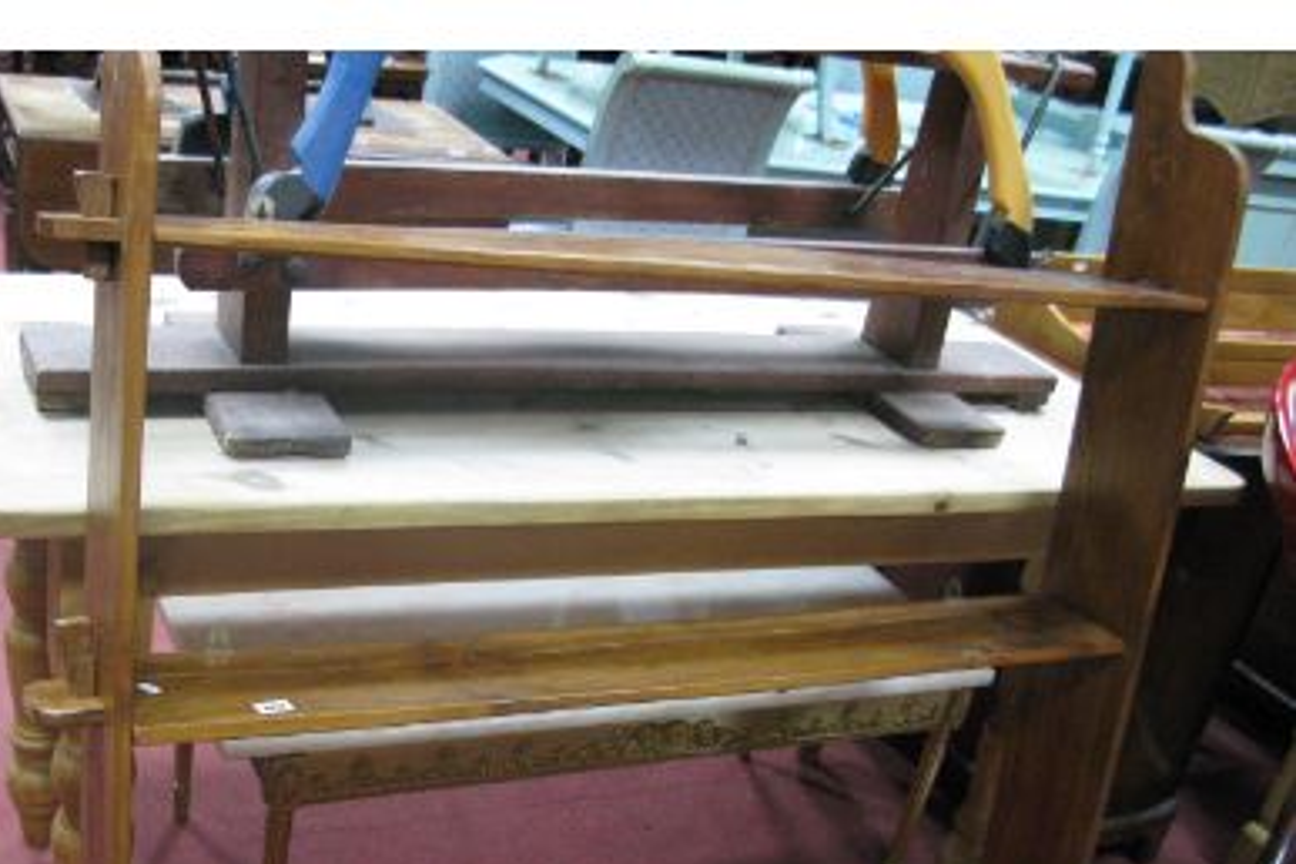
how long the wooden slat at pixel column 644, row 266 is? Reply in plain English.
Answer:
Roughly 3.3 ft.
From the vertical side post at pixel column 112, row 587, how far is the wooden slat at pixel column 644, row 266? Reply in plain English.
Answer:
That's roughly 1.7 ft.
